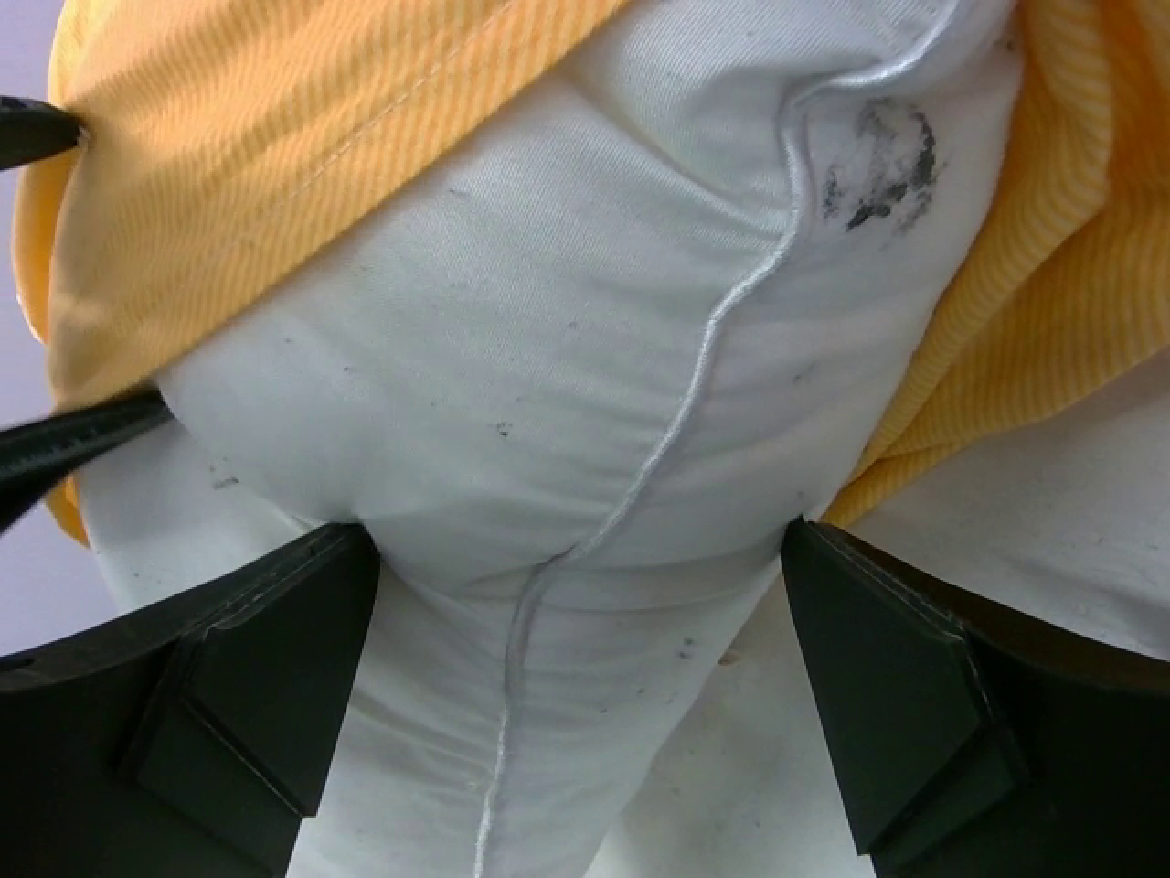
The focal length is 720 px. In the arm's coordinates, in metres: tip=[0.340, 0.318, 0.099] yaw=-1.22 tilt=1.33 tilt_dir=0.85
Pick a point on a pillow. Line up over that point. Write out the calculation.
Pillow: at (549, 330)
Where the gripper would land: (566, 529)
Offset right in the image ≈ 0.045 m (as if seen from straight overhead; perspective puts the point's pixel left of the landing spot)
Offset up in the image ≈ 0.027 m
Image right, in the arm's axes = (cos(yaw), sin(yaw)) = (cos(-1.22), sin(-1.22)) = (0.344, -0.939)
Image up, in the arm's axes = (-sin(yaw), cos(yaw)) = (0.939, 0.344)
Move = offset right * image right + offset up * image up = 0.045 * (0.344, -0.939) + 0.027 * (0.939, 0.344) = (0.041, -0.033) m
New position = tip + move = (0.340, 0.318) + (0.041, -0.033) = (0.381, 0.285) m
Distance to move = sqrt(0.041^2 + (-0.033)^2) = 0.053 m
Lined up to begin with (within 0.02 m)? 0.053 >= 0.02, so no
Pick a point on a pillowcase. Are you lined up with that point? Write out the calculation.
Pillowcase: at (275, 110)
Where the gripper would land: (566, 529)
Offset right in the image ≈ 0.026 m (as if seen from straight overhead; perspective puts the point's pixel left of the landing spot)
Offset up in the image ≈ 0.062 m
Image right, in the arm's axes = (cos(yaw), sin(yaw)) = (cos(-1.22), sin(-1.22)) = (0.344, -0.939)
Image up, in the arm's axes = (-sin(yaw), cos(yaw)) = (0.939, 0.344)
Move = offset right * image right + offset up * image up = 0.026 * (0.344, -0.939) + 0.062 * (0.939, 0.344) = (0.067, -0.003) m
New position = tip + move = (0.340, 0.318) + (0.067, -0.003) = (0.407, 0.315) m
Distance to move = sqrt(0.067^2 + (-0.003)^2) = 0.067 m
Lined up (within 0.02 m)? 0.067 >= 0.02, so no
